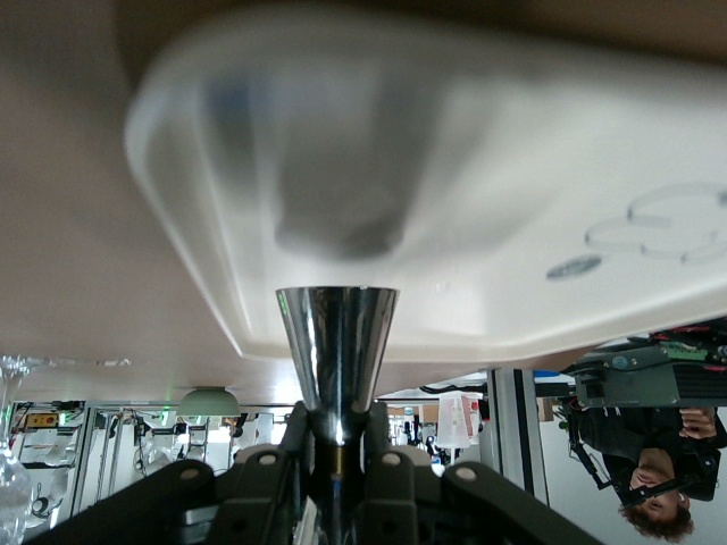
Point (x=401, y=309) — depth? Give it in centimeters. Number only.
24.1
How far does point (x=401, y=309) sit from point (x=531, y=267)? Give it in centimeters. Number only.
8.5
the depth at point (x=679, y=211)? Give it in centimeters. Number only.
12.6
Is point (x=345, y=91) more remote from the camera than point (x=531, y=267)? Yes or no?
no
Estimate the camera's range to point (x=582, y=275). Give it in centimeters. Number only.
18.3
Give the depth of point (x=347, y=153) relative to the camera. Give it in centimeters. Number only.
9.7
